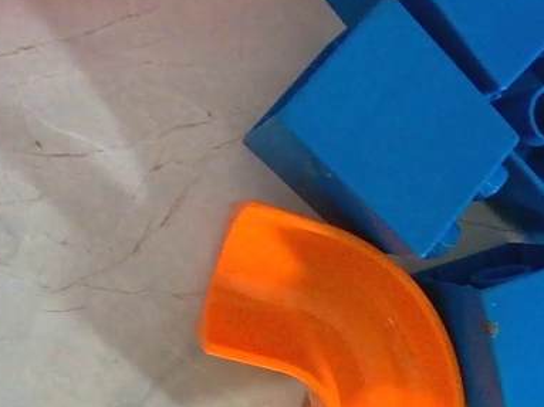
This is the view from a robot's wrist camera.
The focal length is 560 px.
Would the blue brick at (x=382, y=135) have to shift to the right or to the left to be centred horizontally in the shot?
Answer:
left
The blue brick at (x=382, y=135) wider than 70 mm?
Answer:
no
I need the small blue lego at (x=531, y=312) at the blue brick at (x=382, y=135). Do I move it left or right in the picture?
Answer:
left
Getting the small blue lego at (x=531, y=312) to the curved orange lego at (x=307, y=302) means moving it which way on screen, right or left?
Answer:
left
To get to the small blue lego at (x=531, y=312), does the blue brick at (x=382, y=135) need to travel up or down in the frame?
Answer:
down
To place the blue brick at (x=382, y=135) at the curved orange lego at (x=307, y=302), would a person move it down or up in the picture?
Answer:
down
